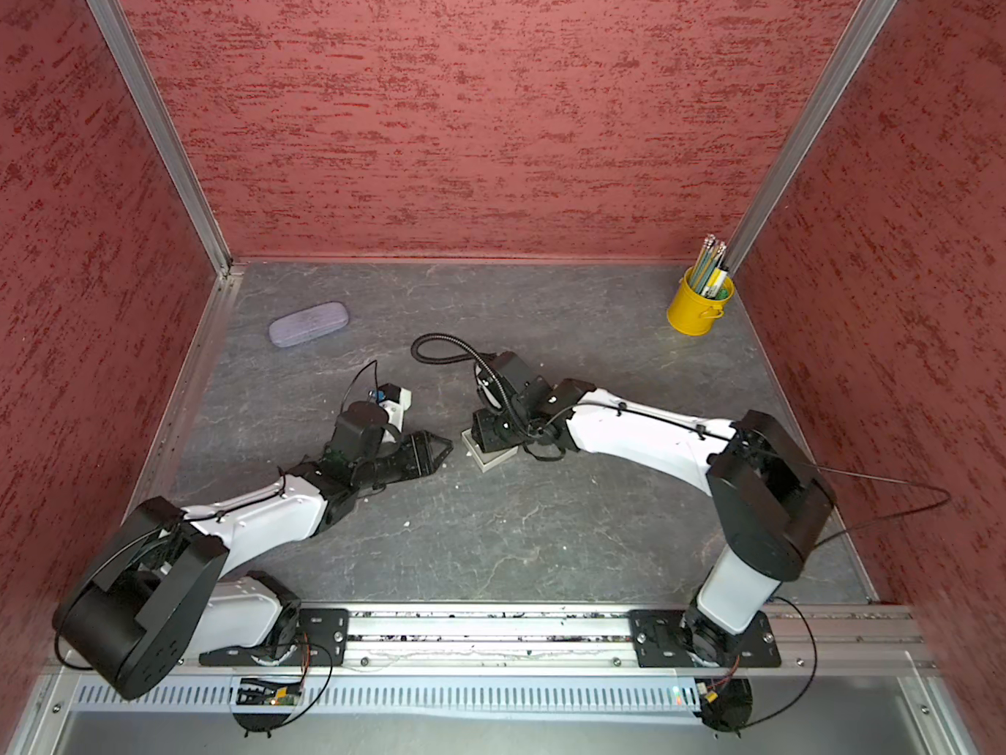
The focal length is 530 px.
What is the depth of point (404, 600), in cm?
78.9
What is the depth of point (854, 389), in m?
0.90
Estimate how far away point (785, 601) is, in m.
0.67
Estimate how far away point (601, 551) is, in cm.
84.0
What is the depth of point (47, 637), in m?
0.74
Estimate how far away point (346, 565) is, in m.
0.82
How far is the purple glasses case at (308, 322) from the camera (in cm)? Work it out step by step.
Actual size ~ 17.1 cm
Edges: (267, 336), (348, 309)
Size in the image = sqrt((348 - 267)**2 + (336 - 309)**2) = 85 px
Distance from the camera = focal length * actual size / size in the image = 530 * 17.1 / 85 = 106.6 cm
